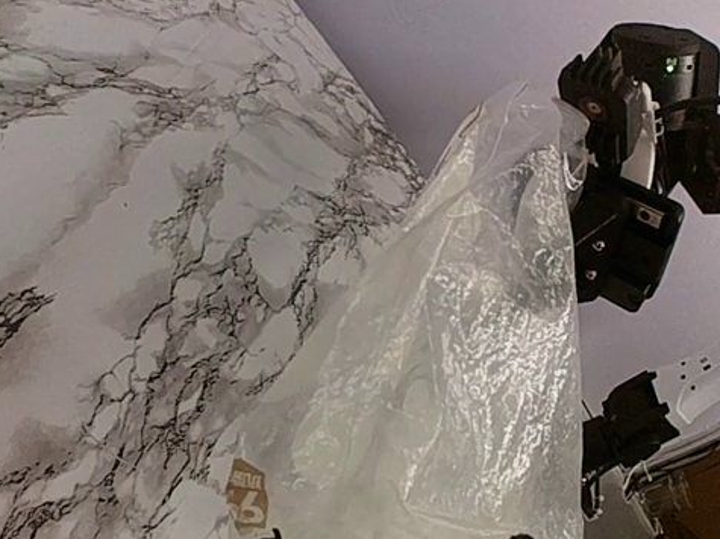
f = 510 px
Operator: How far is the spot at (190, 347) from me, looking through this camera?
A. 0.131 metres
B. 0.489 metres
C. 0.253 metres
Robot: C.
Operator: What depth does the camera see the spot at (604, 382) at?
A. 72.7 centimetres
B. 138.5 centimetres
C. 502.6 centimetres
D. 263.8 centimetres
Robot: A.
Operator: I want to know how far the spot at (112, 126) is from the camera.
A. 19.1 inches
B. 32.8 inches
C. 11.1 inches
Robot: C.
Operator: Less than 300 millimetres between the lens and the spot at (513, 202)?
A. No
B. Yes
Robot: B.
